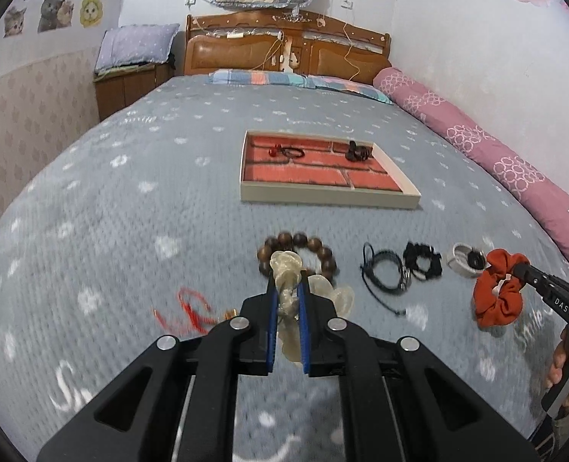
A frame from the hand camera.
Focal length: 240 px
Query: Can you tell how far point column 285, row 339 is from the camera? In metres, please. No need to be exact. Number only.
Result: 0.11
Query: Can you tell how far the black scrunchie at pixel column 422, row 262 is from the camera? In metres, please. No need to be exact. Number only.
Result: 0.31
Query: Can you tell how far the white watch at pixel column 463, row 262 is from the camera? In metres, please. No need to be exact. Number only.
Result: 0.32
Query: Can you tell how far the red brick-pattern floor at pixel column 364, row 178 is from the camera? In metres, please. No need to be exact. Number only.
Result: 0.47
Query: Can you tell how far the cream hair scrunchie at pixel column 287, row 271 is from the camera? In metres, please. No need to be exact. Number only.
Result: 0.12
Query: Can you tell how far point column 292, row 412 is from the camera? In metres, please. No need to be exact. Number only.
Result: 0.16
